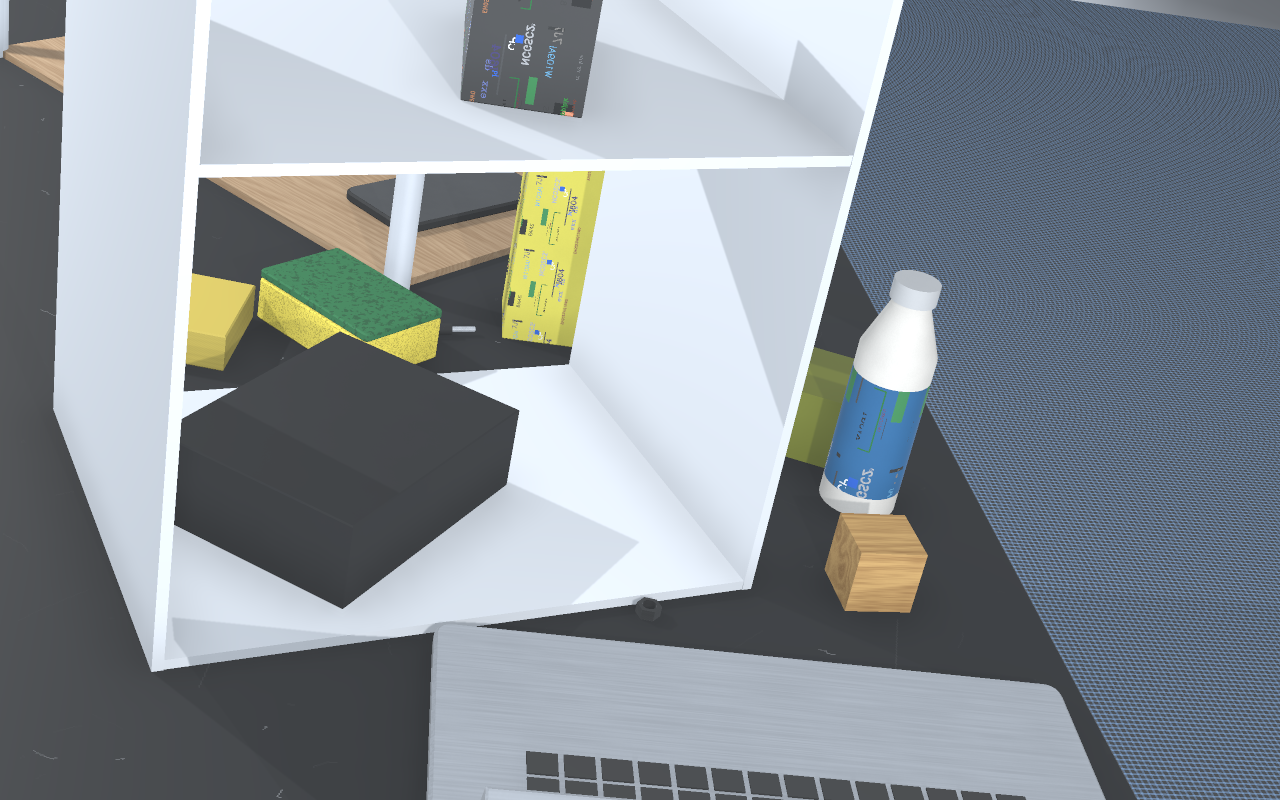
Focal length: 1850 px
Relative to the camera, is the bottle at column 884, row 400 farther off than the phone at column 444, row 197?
Nope.

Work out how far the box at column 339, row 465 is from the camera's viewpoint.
Roughly 103.0cm.

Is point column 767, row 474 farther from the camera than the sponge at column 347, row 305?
Nope.

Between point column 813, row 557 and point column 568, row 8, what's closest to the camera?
Point column 568, row 8 is closest.

